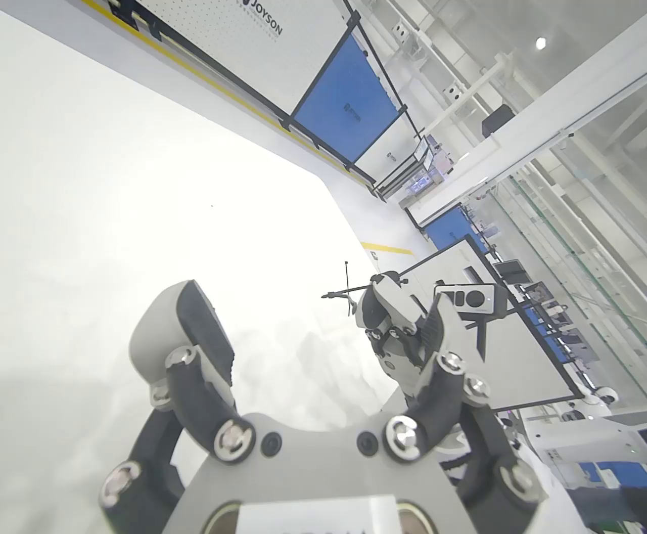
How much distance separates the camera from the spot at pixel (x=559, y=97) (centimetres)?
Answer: 247.0
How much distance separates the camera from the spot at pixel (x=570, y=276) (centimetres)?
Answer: 352.2
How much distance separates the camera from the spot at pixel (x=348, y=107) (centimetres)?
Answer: 221.6
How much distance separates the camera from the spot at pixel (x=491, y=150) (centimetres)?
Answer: 314.7
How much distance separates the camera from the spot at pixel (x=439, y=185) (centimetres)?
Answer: 368.9
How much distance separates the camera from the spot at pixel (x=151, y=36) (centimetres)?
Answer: 138.6
